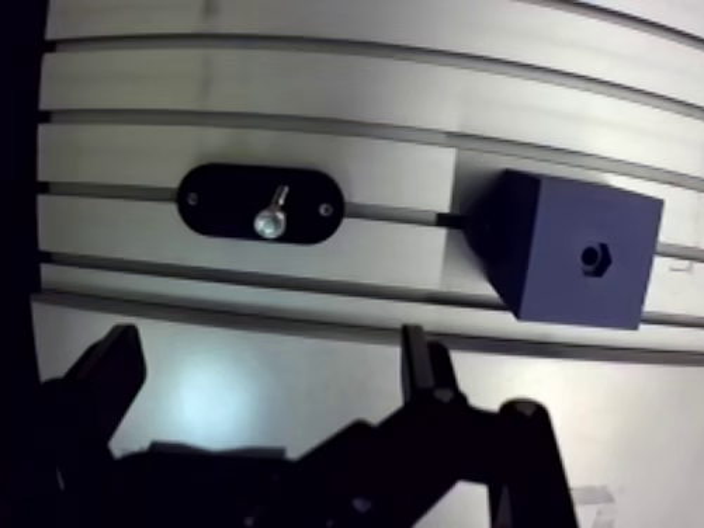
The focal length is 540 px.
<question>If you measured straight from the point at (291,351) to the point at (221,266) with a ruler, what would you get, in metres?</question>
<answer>0.071 metres.</answer>
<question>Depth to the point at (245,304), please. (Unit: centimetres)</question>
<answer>34.6 centimetres.</answer>
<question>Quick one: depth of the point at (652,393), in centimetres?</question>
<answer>34.1 centimetres.</answer>
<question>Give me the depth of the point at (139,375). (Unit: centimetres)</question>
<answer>16.6 centimetres.</answer>
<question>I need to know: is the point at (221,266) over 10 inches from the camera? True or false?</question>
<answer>True.</answer>
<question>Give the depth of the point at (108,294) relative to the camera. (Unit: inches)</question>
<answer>13.7 inches.</answer>
